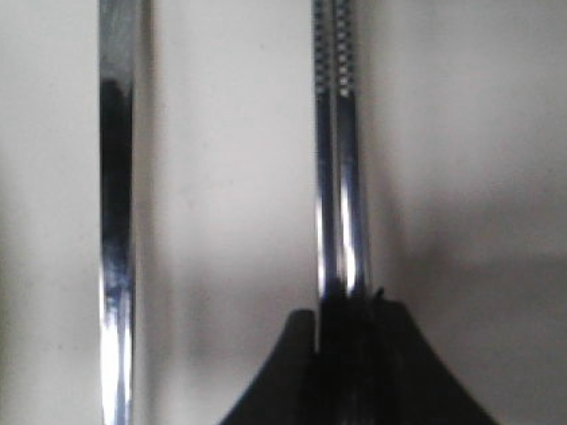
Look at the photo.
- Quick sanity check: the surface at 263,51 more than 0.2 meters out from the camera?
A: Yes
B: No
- B
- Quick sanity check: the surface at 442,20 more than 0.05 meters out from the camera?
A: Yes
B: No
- A
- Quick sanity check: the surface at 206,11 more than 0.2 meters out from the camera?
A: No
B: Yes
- A
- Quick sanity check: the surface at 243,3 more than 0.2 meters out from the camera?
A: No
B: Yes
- A
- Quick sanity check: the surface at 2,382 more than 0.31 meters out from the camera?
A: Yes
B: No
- B
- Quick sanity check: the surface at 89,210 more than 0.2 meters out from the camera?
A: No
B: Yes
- A
